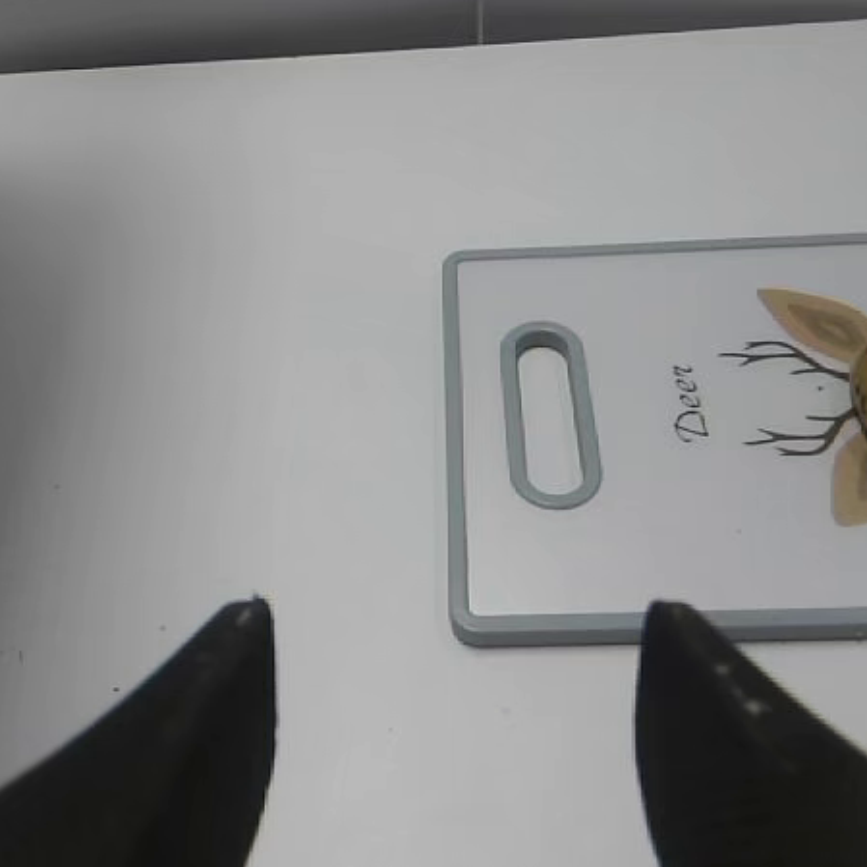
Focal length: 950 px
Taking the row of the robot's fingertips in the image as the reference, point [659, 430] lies above it.
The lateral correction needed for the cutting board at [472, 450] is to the right.
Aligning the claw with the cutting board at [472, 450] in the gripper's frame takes 1.1cm to the right and 9.1cm down.
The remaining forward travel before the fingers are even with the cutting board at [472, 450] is 29.7cm.
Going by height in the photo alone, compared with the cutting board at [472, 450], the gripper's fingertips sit lower.
